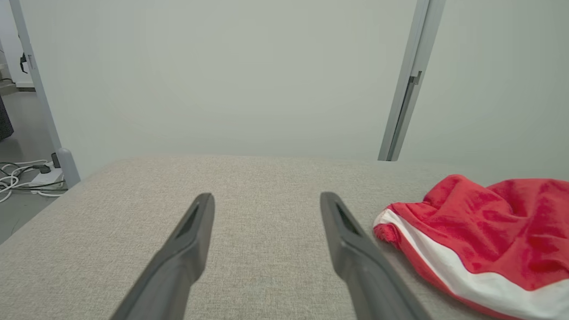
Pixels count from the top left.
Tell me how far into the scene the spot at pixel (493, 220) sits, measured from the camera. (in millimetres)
263 mm.
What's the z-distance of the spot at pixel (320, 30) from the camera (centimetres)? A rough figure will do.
70 cm.
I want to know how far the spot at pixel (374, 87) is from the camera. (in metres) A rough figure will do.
0.76 m.
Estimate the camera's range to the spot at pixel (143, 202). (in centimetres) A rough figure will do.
34 cm.
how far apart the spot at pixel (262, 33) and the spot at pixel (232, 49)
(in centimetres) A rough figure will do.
9 cm.
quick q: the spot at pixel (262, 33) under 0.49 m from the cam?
No.
